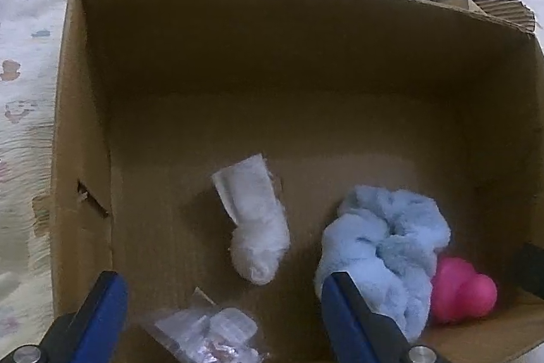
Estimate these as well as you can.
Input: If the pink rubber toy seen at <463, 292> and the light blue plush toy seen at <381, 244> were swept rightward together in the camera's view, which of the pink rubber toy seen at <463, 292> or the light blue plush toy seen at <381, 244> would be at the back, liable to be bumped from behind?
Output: the light blue plush toy
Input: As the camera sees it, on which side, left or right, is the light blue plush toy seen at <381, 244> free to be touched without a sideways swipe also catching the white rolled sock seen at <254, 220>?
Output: right
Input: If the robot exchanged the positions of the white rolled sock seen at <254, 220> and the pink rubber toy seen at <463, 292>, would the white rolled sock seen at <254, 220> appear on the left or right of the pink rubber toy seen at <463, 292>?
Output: right
